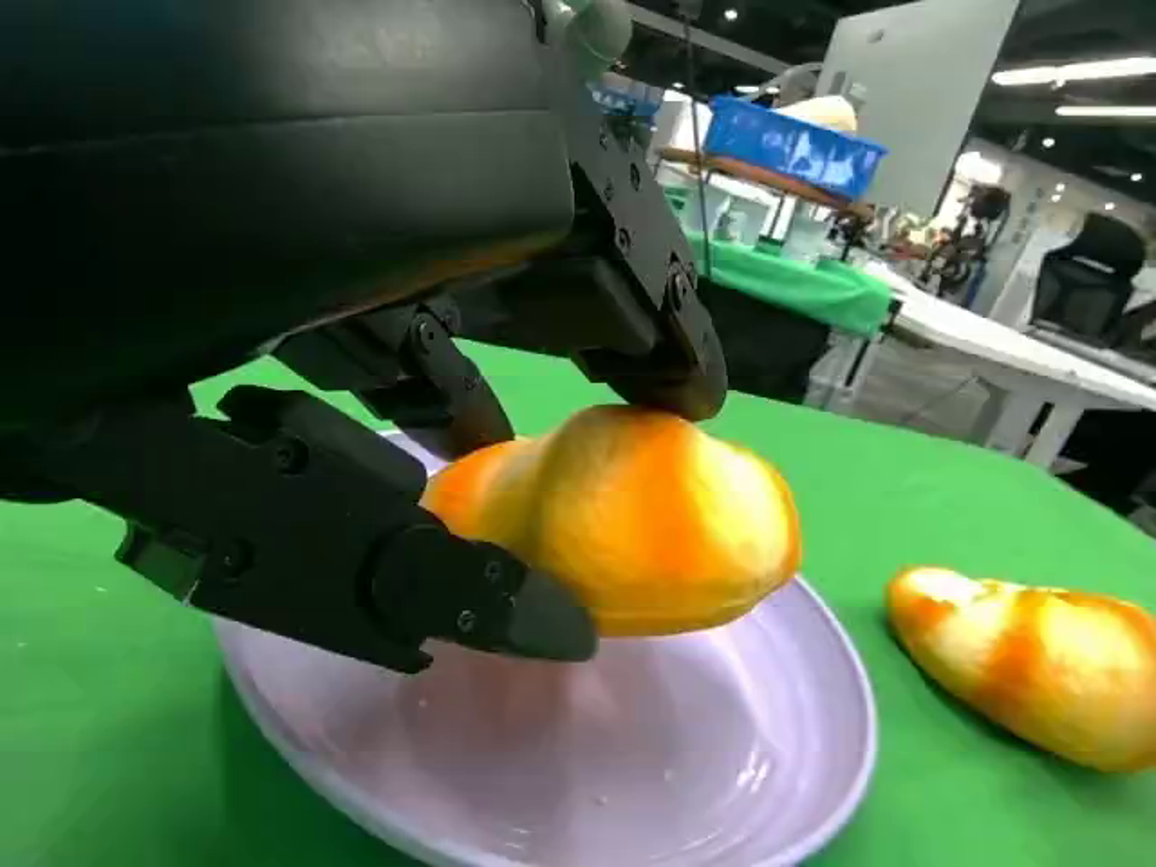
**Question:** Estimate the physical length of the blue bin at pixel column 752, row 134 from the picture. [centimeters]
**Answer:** About 22.4 centimeters

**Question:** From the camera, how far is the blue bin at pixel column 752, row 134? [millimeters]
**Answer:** About 935 millimeters

